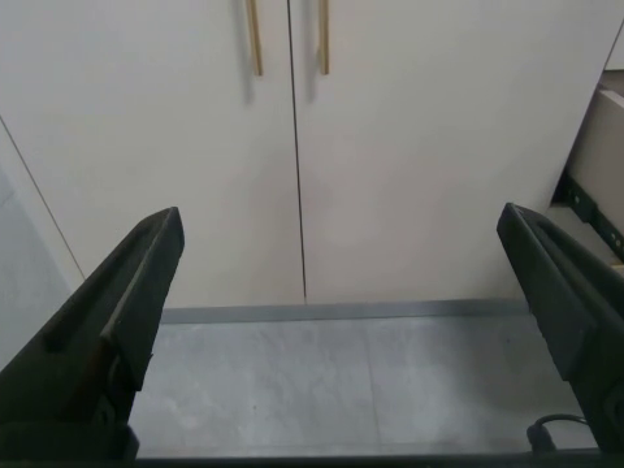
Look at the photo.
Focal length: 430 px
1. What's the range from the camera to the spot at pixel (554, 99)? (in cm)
The spot at pixel (554, 99) sits about 54.4 cm away.
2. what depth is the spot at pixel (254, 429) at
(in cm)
Looks like 75.4 cm.
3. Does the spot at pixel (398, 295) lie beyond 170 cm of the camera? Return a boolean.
false
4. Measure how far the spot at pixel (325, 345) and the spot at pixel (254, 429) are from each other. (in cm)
They're about 21.0 cm apart.
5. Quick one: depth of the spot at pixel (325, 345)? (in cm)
It's roughly 86.4 cm from the lens.
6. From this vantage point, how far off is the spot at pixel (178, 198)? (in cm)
Close to 62.8 cm.
